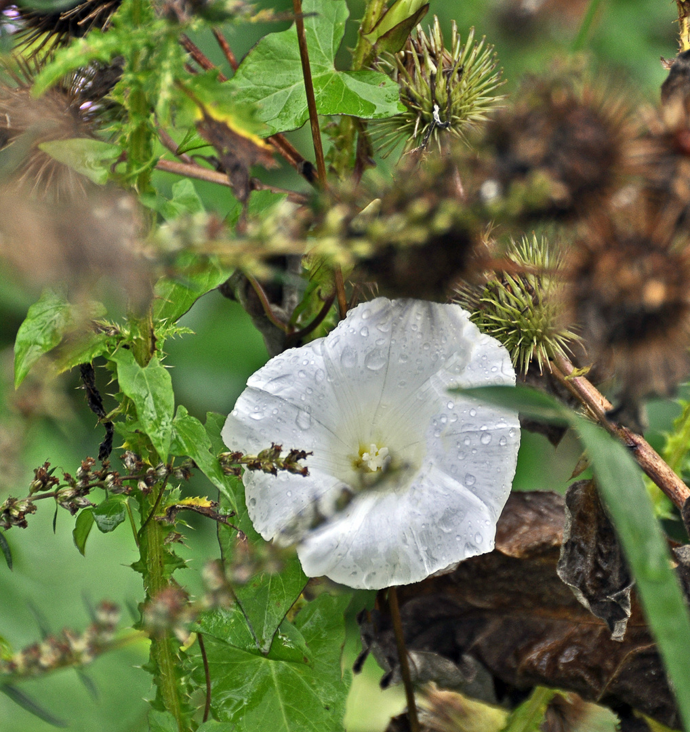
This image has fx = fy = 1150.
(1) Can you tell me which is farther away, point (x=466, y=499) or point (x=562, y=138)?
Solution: point (x=466, y=499)
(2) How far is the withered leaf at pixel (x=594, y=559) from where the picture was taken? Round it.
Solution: roughly 23 cm
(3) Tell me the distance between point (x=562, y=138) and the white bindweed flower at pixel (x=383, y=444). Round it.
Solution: roughly 9 cm
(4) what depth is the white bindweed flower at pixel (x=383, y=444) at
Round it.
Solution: roughly 24 cm
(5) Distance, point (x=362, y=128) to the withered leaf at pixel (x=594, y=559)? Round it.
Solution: roughly 10 cm
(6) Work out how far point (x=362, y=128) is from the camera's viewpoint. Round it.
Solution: roughly 25 cm
